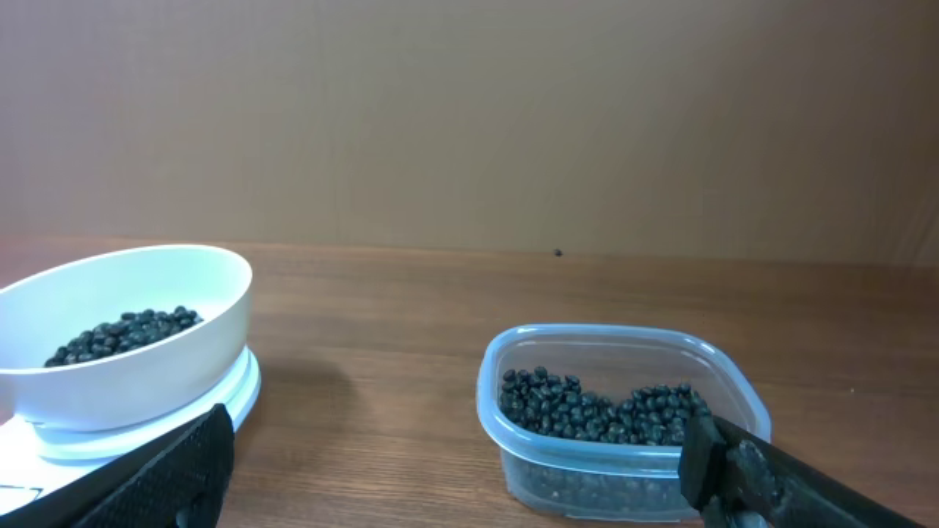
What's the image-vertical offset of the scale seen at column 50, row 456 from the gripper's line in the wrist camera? Down by 15 cm.
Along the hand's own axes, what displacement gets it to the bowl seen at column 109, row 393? Left by 20 cm, down by 11 cm, forward by 14 cm.
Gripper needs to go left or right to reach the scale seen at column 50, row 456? Left.
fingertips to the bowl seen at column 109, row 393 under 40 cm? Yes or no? Yes.
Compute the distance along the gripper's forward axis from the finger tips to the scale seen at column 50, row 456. 14 cm.
